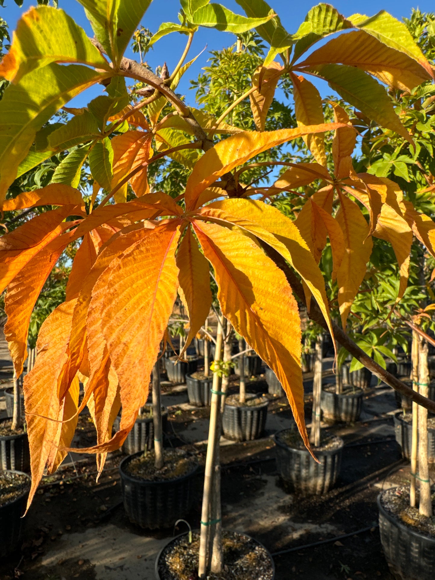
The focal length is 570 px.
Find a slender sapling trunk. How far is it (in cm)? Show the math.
Location: (157, 416)
Endpoints: (156, 362), (158, 468)
Size in pixels = sqrt((158 - 156)^2 + (468 - 362)^2) = 106 px
Actual size ≈ 59.9 cm
Depth = focal length * actual size / size in pixels = 570 * 59.9 / 106 = 322.1 cm
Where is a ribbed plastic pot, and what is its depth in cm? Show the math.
Location: (156, 498)
Endpoints: (122, 493), (192, 503)
Size in pixels = sqrt((192 - 122)^2 + (503 - 493)^2) = 71 px
Actual size ≈ 37.5 cm
Depth = focal length * actual size / size in pixels = 570 * 37.5 / 71 = 301.1 cm
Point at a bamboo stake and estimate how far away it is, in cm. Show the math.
Location: (414, 422)
Endpoints: (413, 506), (414, 332)
Size in pixels = sqrt((414 - 413)^2 + (506 - 332)^2) = 174 px
Actual size ≈ 92.1 cm
Depth = focal length * actual size / size in pixels = 570 * 92.1 / 174 = 301.7 cm
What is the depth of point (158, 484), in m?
2.992
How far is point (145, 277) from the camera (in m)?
1.009
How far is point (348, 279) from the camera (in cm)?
115.9
